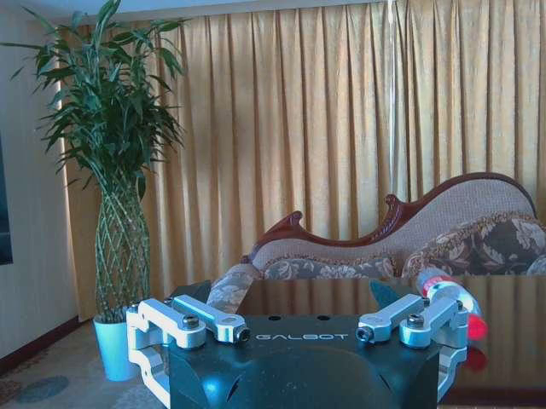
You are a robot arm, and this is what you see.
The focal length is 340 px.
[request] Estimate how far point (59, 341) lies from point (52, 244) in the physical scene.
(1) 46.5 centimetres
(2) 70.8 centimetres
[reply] 2
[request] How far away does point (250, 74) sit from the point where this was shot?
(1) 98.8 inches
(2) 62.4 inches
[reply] 1
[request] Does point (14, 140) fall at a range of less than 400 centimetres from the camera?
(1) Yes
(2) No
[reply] 1
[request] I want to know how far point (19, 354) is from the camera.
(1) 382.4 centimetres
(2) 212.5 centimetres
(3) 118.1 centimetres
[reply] 2
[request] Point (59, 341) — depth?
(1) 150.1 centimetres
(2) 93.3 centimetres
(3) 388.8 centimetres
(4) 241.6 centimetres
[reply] 4
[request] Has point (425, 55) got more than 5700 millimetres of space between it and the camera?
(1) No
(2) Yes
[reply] 1
